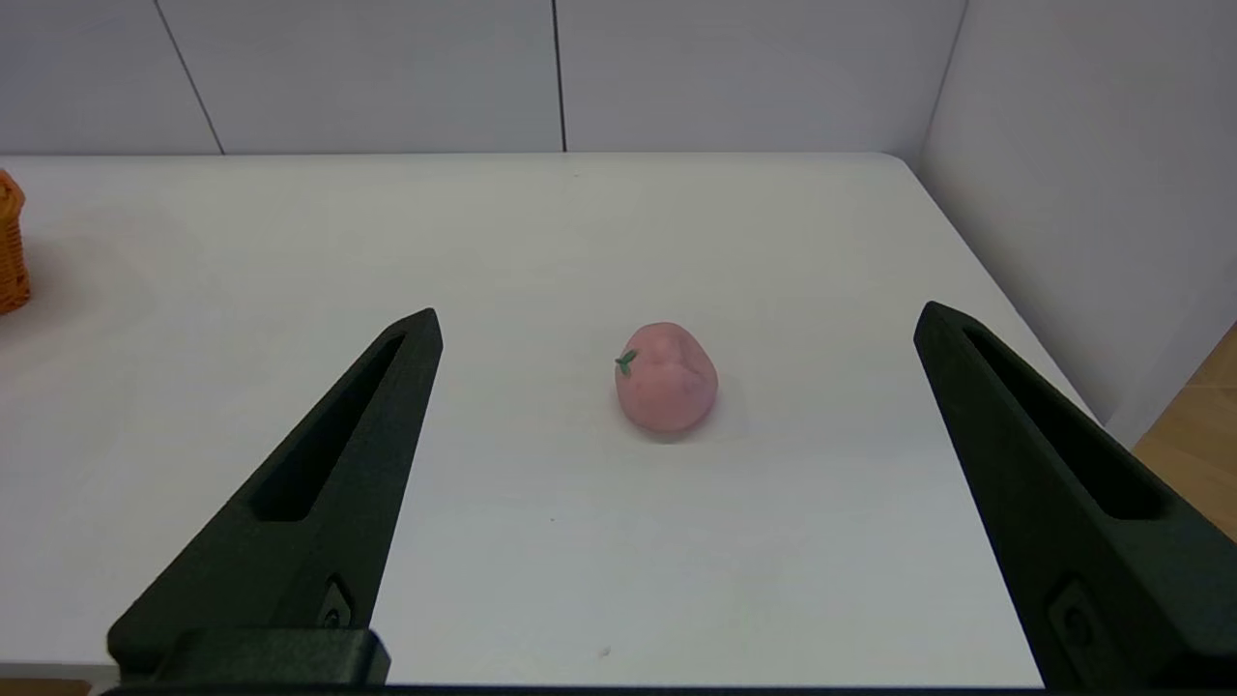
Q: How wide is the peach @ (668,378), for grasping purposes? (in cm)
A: It's about 7.6 centimetres across.
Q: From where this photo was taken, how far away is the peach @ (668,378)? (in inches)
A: Depth: 17.3 inches.
